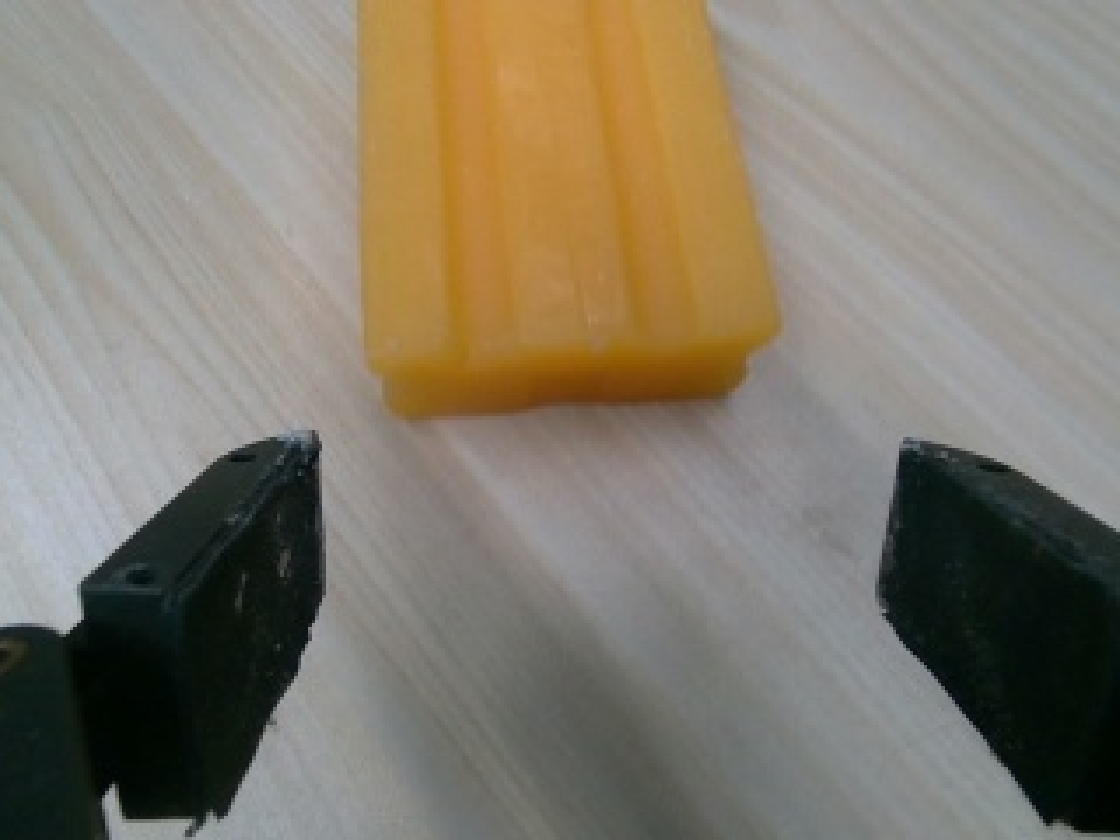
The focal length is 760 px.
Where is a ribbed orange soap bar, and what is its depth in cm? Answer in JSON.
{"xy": [568, 281], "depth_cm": 13.1}
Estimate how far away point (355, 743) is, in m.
0.13
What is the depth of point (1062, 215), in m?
0.18
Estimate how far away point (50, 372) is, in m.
0.16
